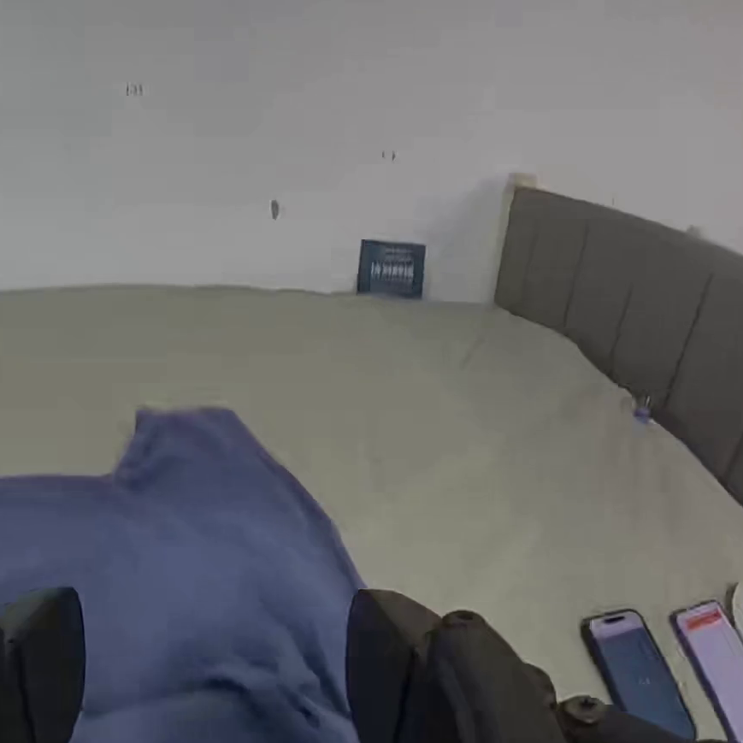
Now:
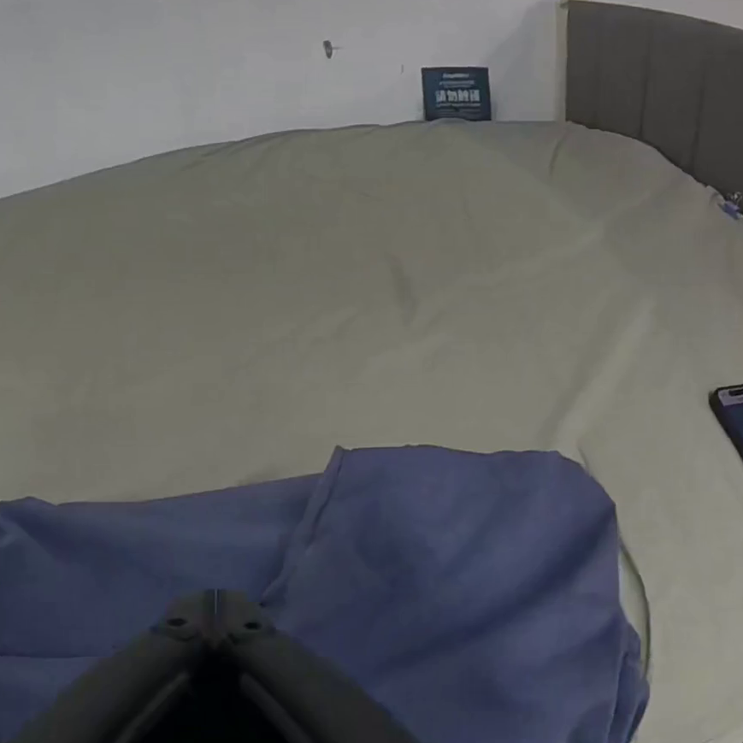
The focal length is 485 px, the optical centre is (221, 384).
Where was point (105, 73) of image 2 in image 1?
[62, 191]
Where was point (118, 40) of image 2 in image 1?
[81, 162]
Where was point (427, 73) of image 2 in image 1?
[367, 246]
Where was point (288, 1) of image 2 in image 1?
[248, 156]
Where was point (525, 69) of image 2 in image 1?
[463, 250]
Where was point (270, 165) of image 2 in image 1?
[195, 322]
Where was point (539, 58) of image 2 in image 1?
[478, 239]
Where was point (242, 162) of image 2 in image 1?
[170, 314]
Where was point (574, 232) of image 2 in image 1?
[473, 438]
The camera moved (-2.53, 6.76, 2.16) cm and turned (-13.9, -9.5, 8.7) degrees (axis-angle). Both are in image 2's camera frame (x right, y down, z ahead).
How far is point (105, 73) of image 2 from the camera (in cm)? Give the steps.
Match in image 1: (62, 191)
Lens distortion: too large to triangulate
Depth ≈ 98.5 cm
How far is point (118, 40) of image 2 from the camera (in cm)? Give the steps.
Match in image 1: (81, 162)
Lens distortion: too large to triangulate
Depth ≈ 93.2 cm
